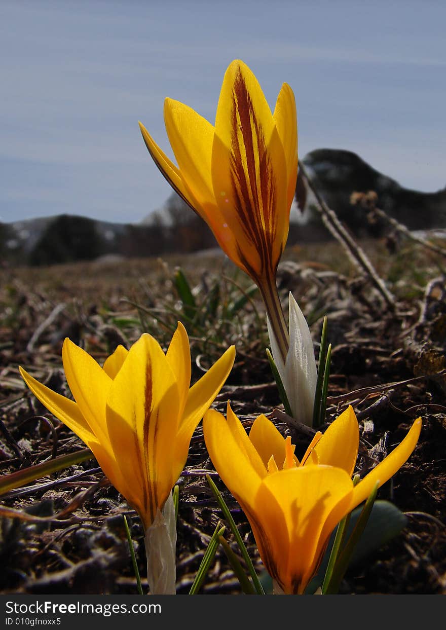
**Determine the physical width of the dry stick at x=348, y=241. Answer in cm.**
0.3 cm

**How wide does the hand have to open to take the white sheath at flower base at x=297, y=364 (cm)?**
0.7 cm

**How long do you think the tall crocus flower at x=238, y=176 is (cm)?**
4.9 cm

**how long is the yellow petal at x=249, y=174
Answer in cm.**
3.6 cm

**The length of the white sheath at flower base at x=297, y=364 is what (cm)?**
2.3 cm

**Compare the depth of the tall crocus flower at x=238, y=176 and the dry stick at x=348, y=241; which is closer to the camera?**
the tall crocus flower

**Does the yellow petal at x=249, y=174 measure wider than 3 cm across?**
no

